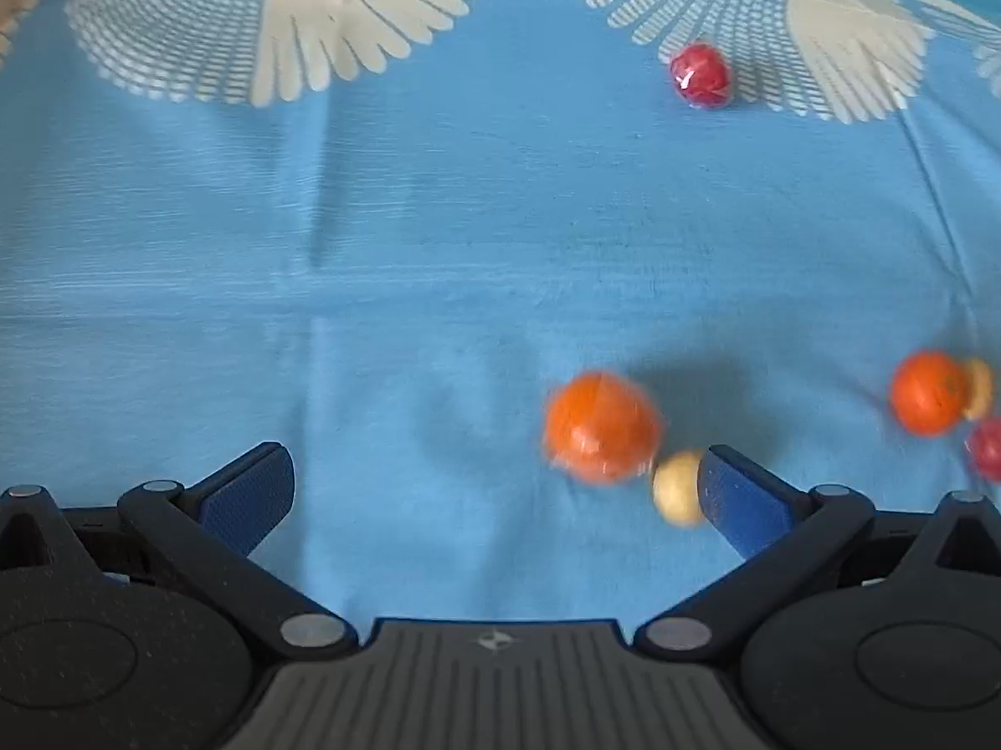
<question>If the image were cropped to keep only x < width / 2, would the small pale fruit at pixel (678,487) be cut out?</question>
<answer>yes</answer>
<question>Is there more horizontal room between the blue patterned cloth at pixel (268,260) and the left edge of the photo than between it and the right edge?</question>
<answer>no</answer>
